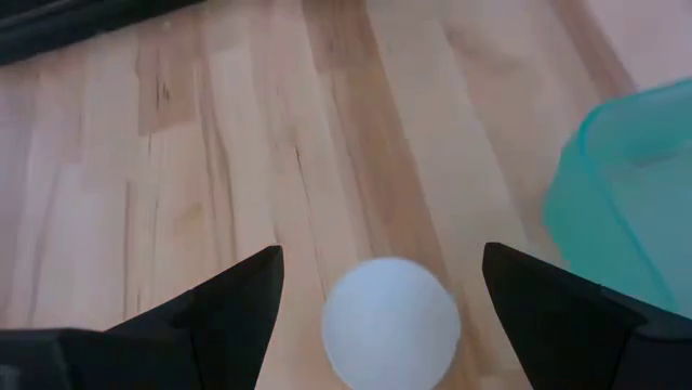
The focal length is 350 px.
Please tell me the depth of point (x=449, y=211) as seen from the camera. 18.7 cm
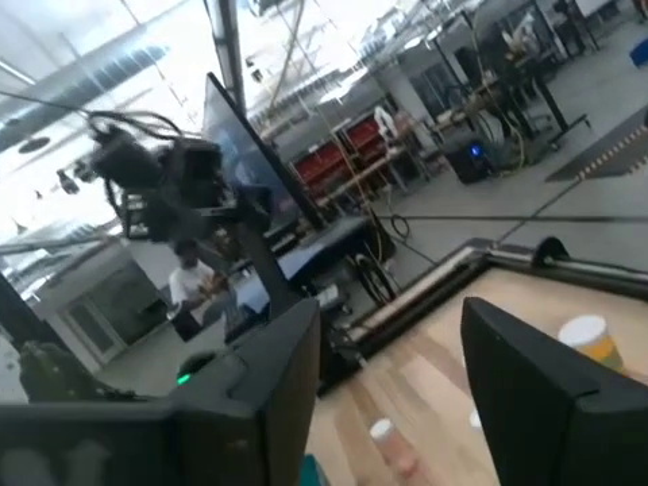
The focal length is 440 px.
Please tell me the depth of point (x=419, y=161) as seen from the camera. 570.5 cm
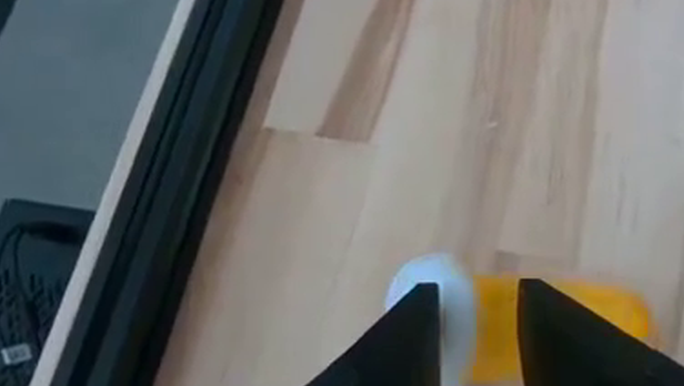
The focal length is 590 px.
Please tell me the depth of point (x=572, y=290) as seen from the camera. 14.9 cm
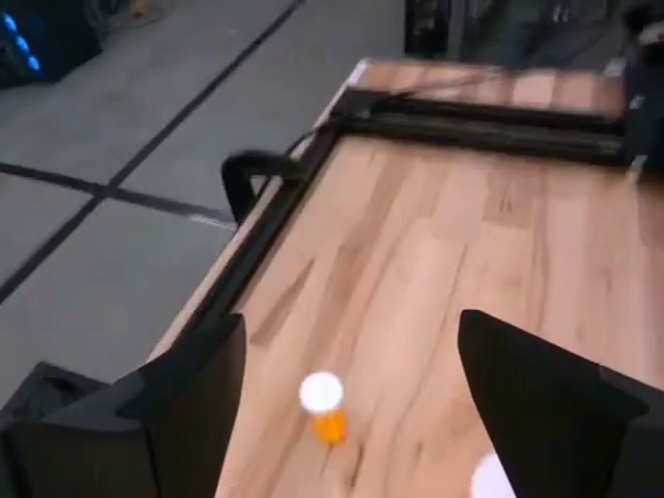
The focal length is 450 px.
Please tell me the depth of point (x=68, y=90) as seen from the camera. 266.4 cm
